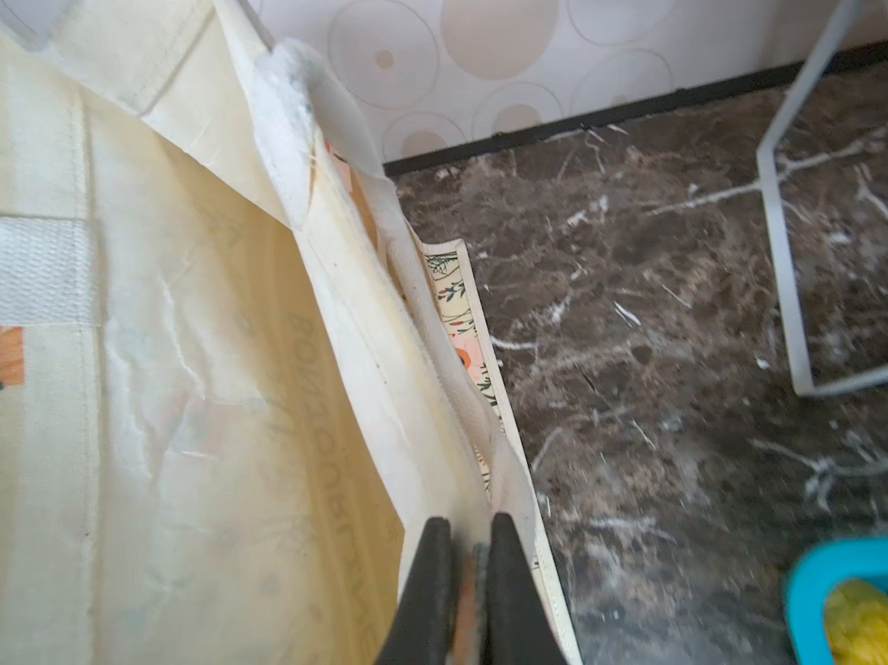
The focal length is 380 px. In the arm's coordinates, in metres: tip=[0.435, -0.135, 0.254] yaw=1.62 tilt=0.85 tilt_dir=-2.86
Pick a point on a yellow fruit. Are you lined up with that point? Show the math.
Yellow fruit: pixel (872, 632)
Spot straight below the gripper: (535, 497)
Offset right in the picture ≈ 0.180 m
Offset up in the picture ≈ -0.061 m
Picture right, in the arm's axes = (cos(yaw), sin(yaw)) = (cos(1.62), sin(1.62)) = (-0.049, 0.999)
Picture up, in the arm's axes = (-sin(yaw), cos(yaw)) = (-0.999, -0.049)
Move = offset right · picture right + offset up · picture up = 0.180 · (-0.049, 0.999) + (-0.061) · (-0.999, -0.049) = (0.052, 0.183) m
Goal = tip + move = (0.435, -0.135) + (0.052, 0.183) = (0.487, 0.048) m
Length of the move = √(0.052² + 0.183²) = 0.190 m
Lined up (within 0.02 m)? 0.190 ≥ 0.02, so no
